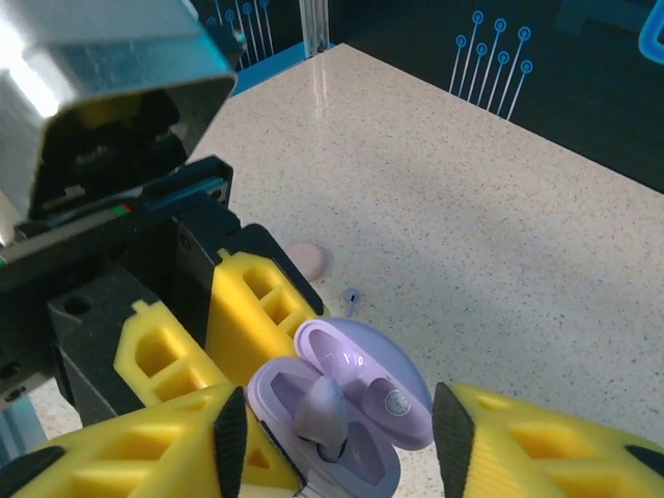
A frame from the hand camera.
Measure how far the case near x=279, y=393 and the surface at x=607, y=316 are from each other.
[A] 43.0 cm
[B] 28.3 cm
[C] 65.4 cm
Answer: A
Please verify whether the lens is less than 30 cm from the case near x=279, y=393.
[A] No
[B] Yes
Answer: B
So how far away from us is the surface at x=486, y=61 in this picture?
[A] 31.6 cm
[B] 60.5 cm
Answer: B
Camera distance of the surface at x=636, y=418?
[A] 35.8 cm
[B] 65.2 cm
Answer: A
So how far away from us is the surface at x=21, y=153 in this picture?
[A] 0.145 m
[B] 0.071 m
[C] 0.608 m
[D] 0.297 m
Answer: B
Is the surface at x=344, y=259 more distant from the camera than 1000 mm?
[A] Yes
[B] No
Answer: B
